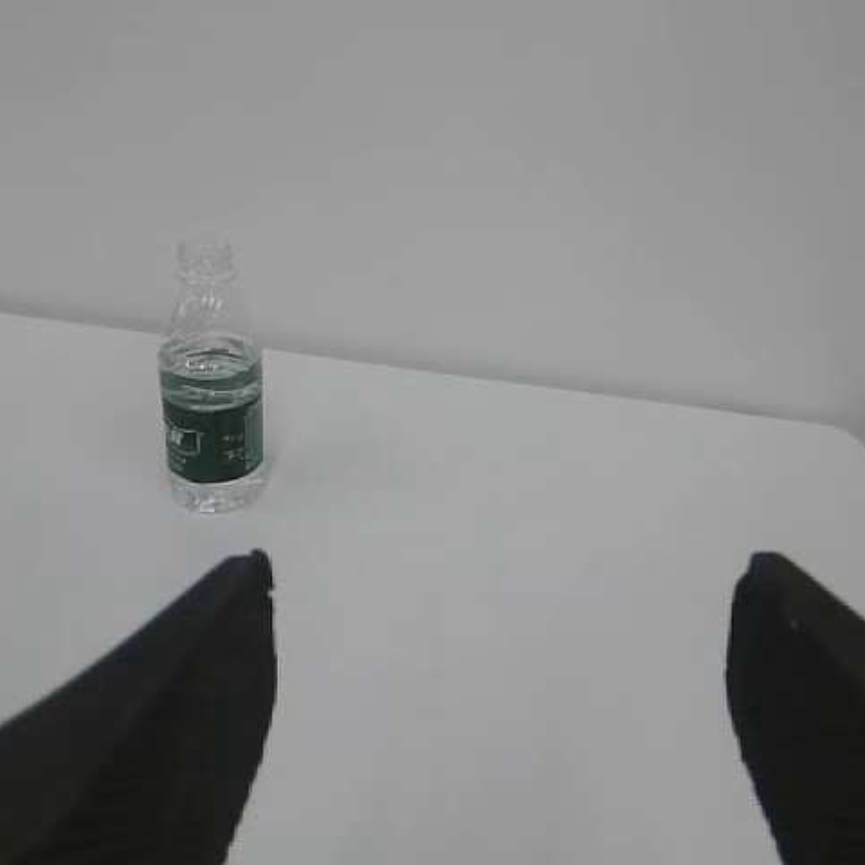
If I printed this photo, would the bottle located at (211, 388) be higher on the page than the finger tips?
yes
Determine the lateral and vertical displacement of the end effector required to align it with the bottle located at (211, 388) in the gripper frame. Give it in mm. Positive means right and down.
(-163, 138)
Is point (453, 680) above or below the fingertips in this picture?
below
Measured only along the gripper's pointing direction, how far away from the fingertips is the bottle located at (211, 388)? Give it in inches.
15.2
